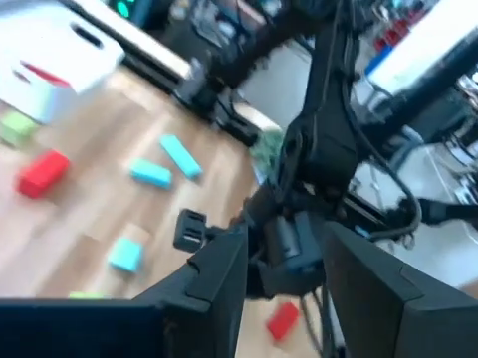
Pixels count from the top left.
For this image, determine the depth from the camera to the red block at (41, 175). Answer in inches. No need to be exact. 15 inches.
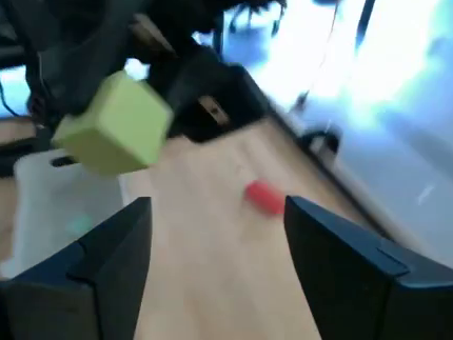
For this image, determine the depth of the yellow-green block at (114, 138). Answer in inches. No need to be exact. 5 inches.
